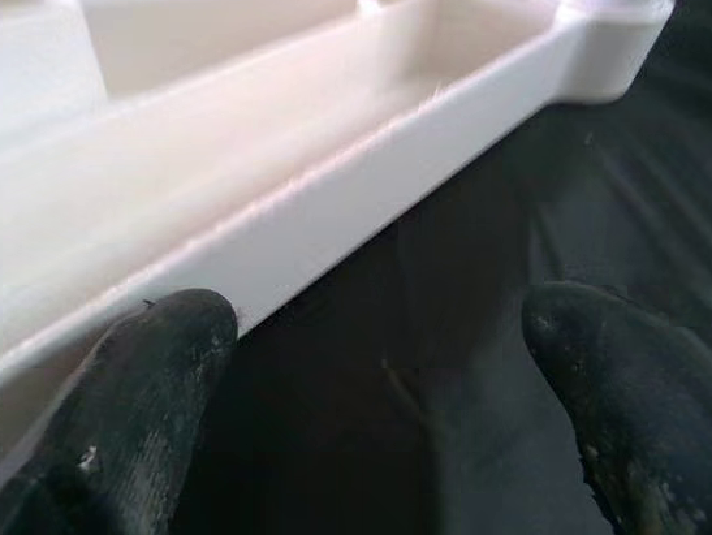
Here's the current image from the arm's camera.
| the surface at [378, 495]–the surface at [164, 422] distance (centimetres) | 6 |
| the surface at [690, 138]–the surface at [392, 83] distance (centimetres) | 13 |
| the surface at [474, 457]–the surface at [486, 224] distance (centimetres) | 8 |
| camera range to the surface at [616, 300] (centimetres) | 8 |
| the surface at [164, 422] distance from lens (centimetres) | 7 |
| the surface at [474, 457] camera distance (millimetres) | 117 |
